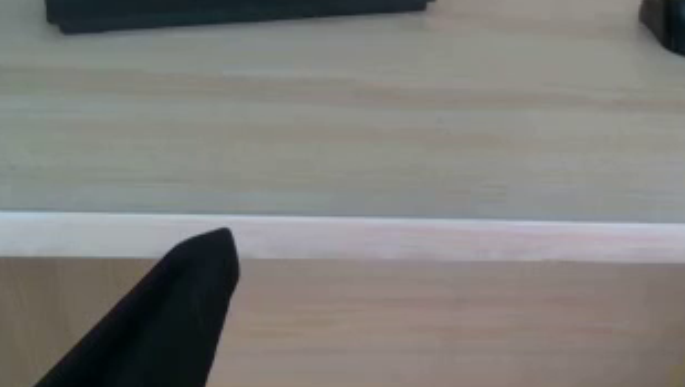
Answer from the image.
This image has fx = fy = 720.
Query: Need depth of the point at x=215, y=29 from the camera. In cm, please.
Result: 44.4
Query: How far does the camera sit from the point at x=577, y=213 (cm)?
Result: 28.2
Query: Compared to the point at x=87, y=85, how much farther from the lens is the point at x=3, y=21 (cm)?
Result: 6.9
